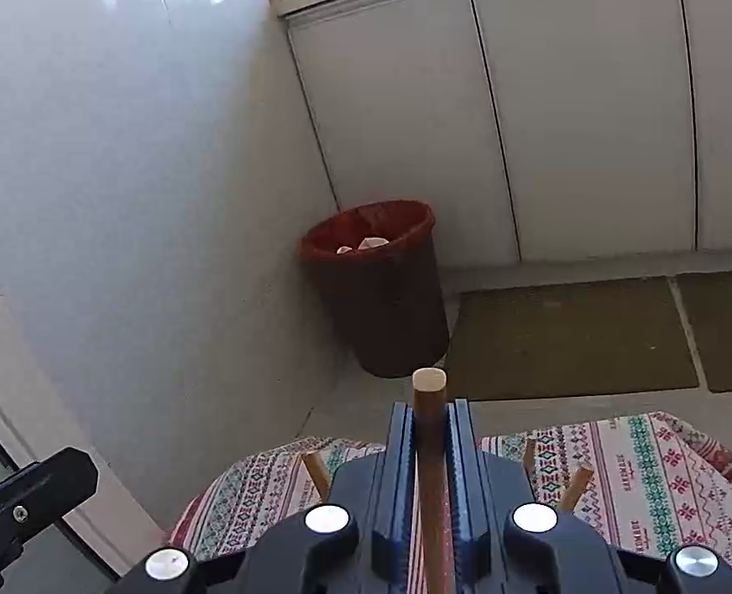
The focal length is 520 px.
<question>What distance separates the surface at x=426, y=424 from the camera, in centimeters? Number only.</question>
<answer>12.0</answer>
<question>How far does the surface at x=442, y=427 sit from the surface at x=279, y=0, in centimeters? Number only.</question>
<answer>108.2</answer>
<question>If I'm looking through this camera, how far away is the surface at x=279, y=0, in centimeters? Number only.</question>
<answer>95.6</answer>
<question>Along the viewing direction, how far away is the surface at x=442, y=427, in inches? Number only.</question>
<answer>4.7</answer>
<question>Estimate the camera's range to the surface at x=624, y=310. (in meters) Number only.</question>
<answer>1.008</answer>
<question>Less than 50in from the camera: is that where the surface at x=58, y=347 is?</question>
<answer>Yes.</answer>
